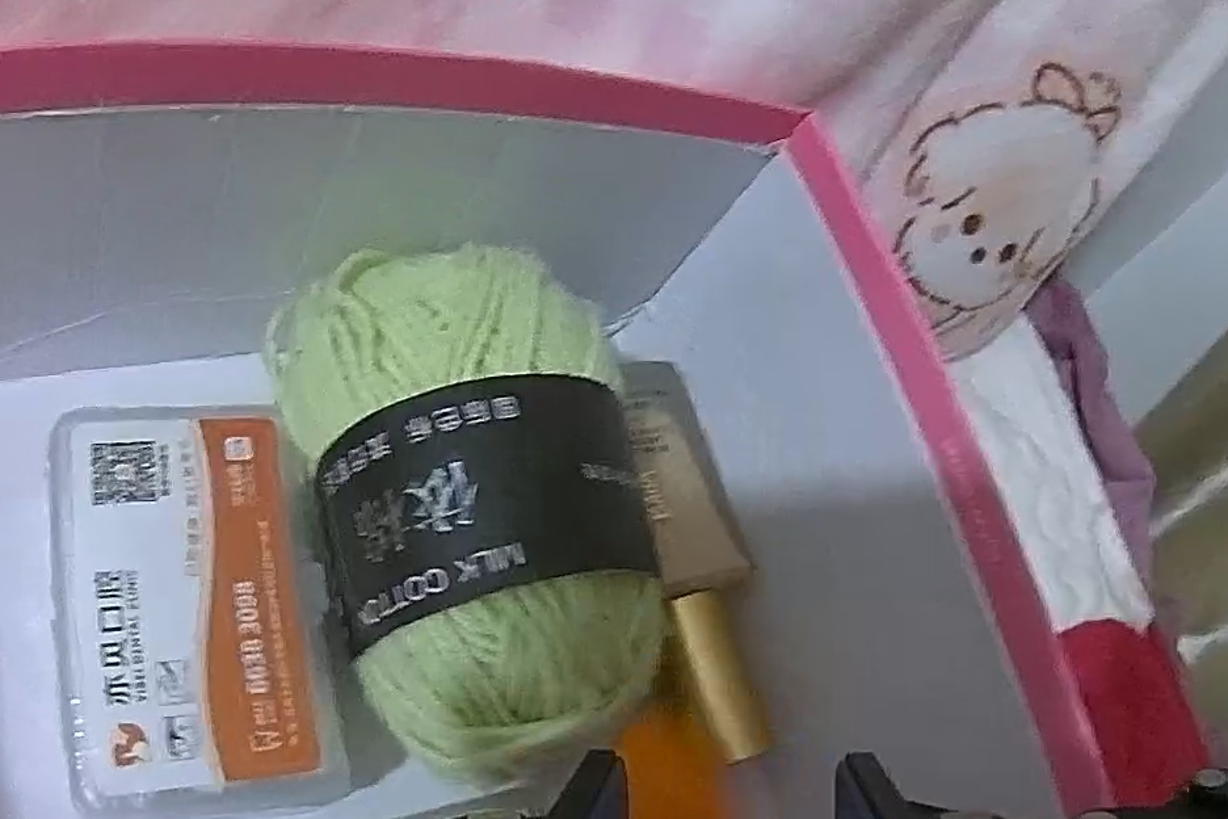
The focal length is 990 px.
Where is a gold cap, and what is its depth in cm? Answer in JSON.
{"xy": [715, 645], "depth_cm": 25.2}
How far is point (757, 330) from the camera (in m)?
0.251
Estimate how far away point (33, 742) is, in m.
0.174
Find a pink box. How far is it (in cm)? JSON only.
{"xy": [886, 264], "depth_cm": 21.5}
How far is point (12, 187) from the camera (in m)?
0.142
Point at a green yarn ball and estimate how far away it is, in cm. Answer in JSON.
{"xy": [478, 513], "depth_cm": 17.9}
